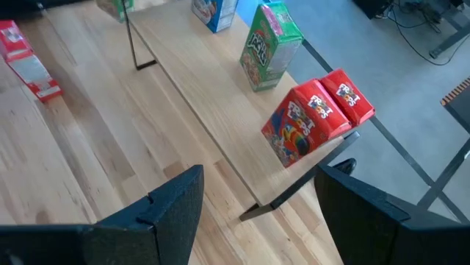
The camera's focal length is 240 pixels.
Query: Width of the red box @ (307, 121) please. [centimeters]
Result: 7.2 cm
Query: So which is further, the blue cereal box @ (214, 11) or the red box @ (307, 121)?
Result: The blue cereal box
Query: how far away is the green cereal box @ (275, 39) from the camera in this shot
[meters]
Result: 0.318 m
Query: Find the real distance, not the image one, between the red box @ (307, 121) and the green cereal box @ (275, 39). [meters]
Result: 0.121 m
